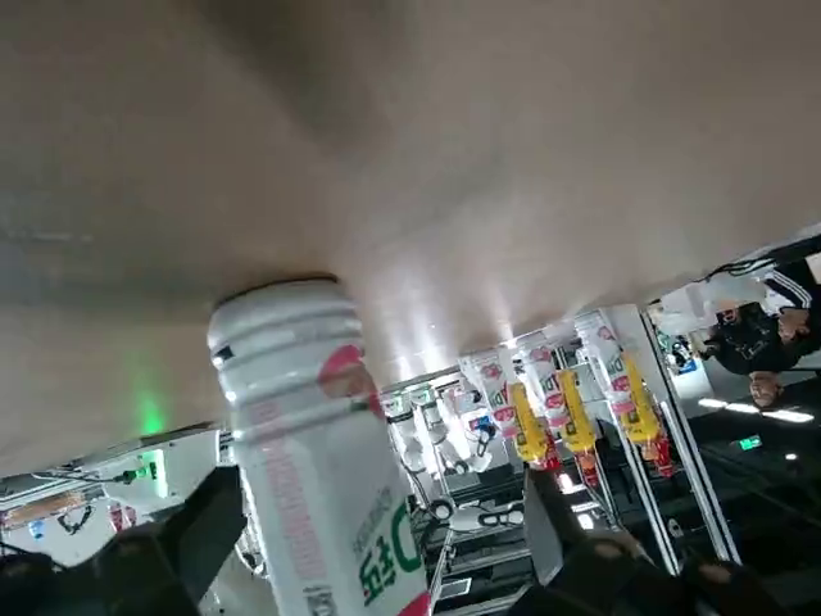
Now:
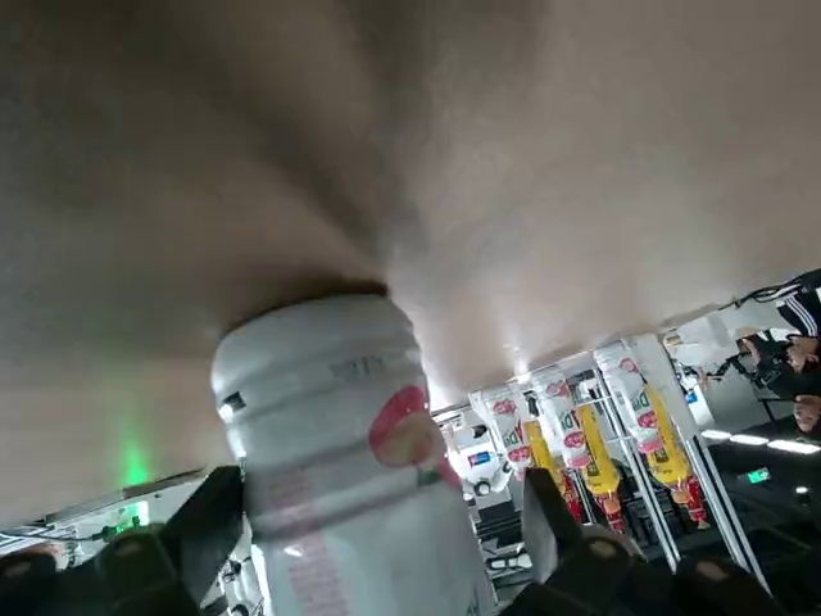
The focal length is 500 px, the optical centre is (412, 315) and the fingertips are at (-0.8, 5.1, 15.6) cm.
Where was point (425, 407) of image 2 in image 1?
[360, 360]
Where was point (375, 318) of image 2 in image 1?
[324, 297]
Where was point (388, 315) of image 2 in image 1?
[333, 295]
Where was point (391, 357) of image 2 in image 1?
[335, 324]
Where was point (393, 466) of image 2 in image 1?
[334, 397]
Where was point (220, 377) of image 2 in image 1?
[213, 337]
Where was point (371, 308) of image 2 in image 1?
[321, 290]
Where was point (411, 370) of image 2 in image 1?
[349, 333]
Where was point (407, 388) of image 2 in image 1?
[346, 345]
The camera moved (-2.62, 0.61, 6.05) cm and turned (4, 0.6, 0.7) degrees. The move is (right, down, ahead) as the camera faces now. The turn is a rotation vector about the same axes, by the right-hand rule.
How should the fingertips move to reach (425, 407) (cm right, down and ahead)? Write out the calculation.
Same point in image 1: (360, 360)
Lens distortion: small
Without the rotation = (360, 360) rotated by (-4, -0.6, -0.7) degrees = (355, 396)
Disparity in x = 355 - 425 = -70 px
Pixels from centre = 355 - 412 = -57 px
Depth = (focal length × move right - pixels from centre × move ahead) / disparity = (500 × (-2.62) - (-57) × 6.05) / (-70) = (-1310 - (-344.85)) / (-70) = -965.15 / (-70) = 13.8 cm
Right of the camera = (x - centre x) × depth / focal length = (425 - 412) × 13.8 / 500 = 0.4 cm
Down from the camera = (y - centre y) × depth / focal length = (407 - 315) × 13.8 / 500 = 2.5 cm
From the fingertips = (right, down, depth) - fingertips = (0.4, 2.5, 13.8) - (-0.8, 5.1, 15.6) = (1.2, -2.6, -1.8) cm
Between the fingers? no
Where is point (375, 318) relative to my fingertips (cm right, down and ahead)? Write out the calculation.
Same point in image 1: (324, 297)
Lens distortion: small
Without the rotation = (324, 297) rotated by (-4, -0.6, -0.7) degrees = (319, 333)
Disparity in x = 319 - 375 = -56 px
Pixels from centre = 319 - 412 = -93 px
Depth = (focal length × move right - pixels from centre × move ahead) / disparity = (500 × (-2.62) - (-93) × 6.05) / (-56) = (-1310 - (-562.65)) / (-56) = -747.35 / (-56) = 13.3 cm
Right of the camera = (x - centre x) × depth / focal length = (375 - 412) × 13.3 / 500 = -1.0 cm
Down from the camera = (y - centre y) × depth / focal length = (318 - 315) × 13.3 / 500 = 0.1 cm
From the fingertips = (right, down, depth) - fingertips = (-1.0, 0.1, 13.3) - (-0.8, 5.1, 15.6) = (-0.2, -5.0, -2.3) cm
Between the fingers? no
